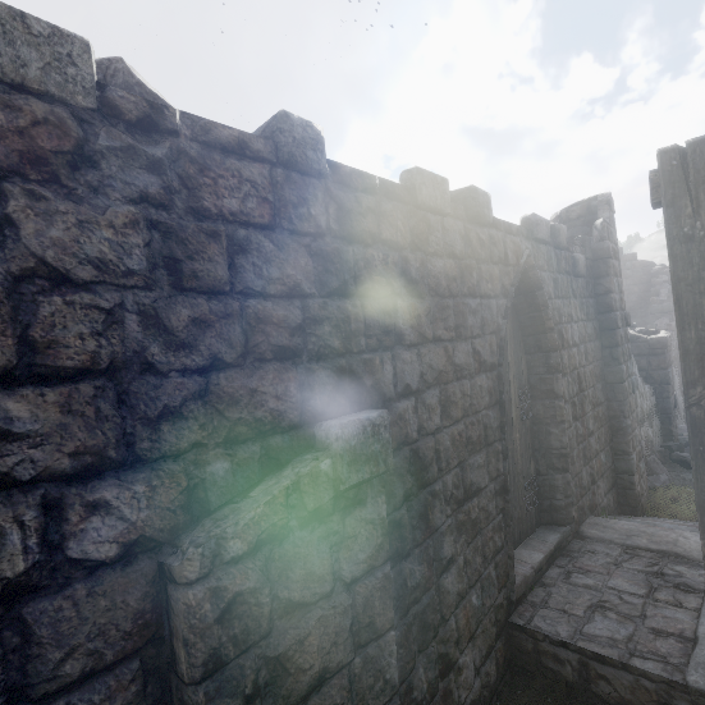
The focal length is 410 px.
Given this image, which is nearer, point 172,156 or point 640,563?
point 172,156

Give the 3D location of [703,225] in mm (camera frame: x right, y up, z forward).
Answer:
(1910, 692, 2168)

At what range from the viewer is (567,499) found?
628 centimetres

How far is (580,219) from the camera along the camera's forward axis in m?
9.25

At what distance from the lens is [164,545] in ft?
6.56

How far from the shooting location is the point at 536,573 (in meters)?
5.40

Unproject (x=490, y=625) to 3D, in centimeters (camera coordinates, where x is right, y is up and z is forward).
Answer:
(148, -289, 439)

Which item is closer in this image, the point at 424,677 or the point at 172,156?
the point at 172,156

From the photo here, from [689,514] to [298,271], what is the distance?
375 inches

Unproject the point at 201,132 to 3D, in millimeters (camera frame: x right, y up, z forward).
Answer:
(-834, 1222, 2263)

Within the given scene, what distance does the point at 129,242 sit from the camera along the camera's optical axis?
1981 mm

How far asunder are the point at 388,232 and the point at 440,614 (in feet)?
10.9

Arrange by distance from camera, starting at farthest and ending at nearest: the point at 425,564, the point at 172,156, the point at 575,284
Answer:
1. the point at 575,284
2. the point at 425,564
3. the point at 172,156

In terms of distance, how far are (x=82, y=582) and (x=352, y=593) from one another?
4.68ft

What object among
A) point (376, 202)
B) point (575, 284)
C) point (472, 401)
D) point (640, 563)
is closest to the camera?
point (376, 202)

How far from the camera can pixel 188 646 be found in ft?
6.01

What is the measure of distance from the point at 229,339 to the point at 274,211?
0.87 meters

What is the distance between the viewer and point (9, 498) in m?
1.62

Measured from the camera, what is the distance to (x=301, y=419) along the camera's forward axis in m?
2.59

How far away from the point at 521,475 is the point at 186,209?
5.62 metres

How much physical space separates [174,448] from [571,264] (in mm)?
7267

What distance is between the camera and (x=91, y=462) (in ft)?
5.95
